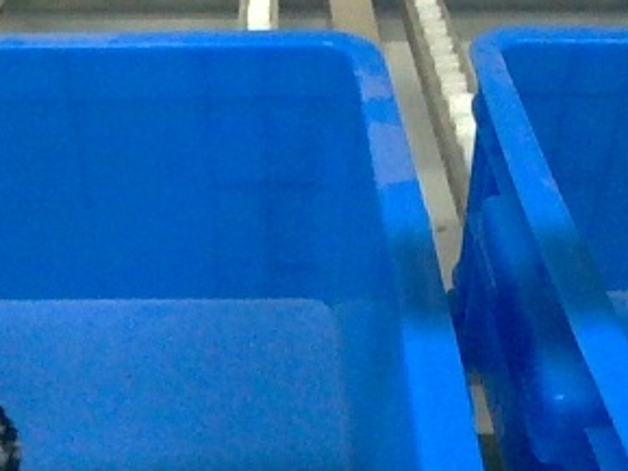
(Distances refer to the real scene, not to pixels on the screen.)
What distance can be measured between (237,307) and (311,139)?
10.9 centimetres

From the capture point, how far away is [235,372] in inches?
17.49

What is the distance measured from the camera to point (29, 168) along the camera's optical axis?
427 millimetres

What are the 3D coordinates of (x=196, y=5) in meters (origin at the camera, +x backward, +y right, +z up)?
(-0.989, -0.132, 0.259)

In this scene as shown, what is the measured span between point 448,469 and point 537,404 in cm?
6.3

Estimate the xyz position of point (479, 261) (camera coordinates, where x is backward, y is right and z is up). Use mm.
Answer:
(-370, 69, -11)

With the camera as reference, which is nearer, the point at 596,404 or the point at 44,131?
the point at 596,404

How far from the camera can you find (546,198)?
12.08 inches

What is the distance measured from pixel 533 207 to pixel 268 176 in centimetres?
16.3

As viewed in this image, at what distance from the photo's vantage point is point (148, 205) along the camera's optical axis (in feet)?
1.446

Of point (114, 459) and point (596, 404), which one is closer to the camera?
point (596, 404)

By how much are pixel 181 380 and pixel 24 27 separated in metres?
0.630

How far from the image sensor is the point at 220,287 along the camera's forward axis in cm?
47.4

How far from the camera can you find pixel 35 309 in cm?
47.3

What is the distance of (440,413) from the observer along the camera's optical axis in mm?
228

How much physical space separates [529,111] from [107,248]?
0.732ft

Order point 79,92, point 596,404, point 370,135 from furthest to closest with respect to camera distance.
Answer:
point 79,92 → point 370,135 → point 596,404

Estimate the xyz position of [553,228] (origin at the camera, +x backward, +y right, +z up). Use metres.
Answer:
(-0.293, 0.080, 0.002)

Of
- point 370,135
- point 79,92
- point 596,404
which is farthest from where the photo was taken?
point 79,92

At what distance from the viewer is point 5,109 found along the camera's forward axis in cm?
40.7

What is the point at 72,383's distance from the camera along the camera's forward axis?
0.437 meters

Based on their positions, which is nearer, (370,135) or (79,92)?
(370,135)

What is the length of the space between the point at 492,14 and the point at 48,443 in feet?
2.517
